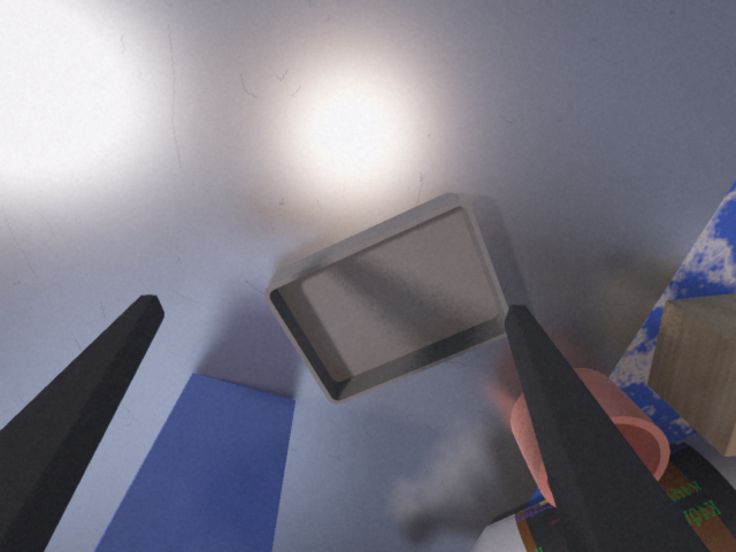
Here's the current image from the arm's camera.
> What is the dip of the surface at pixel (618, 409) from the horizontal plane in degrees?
roughly 90°
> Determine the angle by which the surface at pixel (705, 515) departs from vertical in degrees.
roughly 28°
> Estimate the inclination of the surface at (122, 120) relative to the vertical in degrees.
roughly 90°
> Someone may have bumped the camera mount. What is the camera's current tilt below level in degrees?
roughly 67°
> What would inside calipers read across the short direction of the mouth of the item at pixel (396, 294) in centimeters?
roughly 5.8 cm
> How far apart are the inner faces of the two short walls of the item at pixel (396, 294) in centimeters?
roughly 8.0 cm
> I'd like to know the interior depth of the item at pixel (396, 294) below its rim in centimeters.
roughly 1.3 cm
